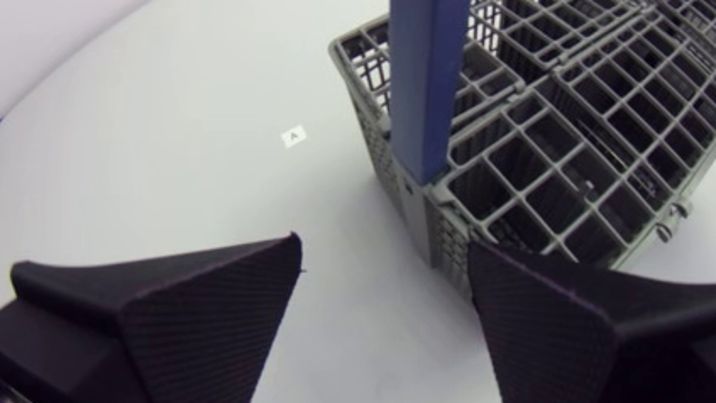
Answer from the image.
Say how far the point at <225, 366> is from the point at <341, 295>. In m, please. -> Roughly 0.163 metres.
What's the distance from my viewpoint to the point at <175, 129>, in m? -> That's 0.323 metres.
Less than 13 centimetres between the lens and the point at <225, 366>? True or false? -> True
